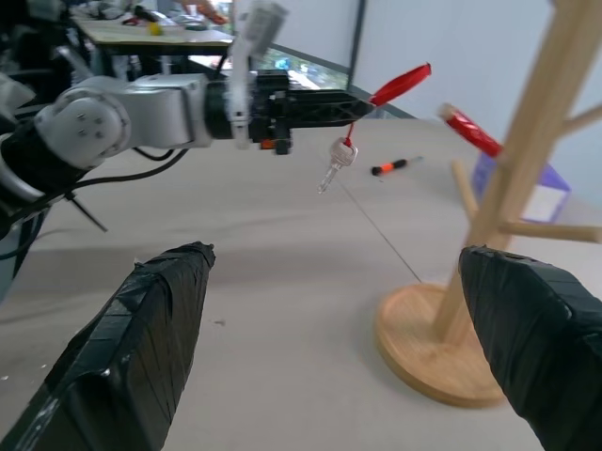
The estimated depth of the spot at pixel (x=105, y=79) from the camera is 11.9 inches.
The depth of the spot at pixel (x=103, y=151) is 11.7 inches.
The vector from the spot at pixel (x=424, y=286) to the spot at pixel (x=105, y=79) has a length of 13.5 inches.
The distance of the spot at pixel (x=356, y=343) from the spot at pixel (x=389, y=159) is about 17.1 inches.
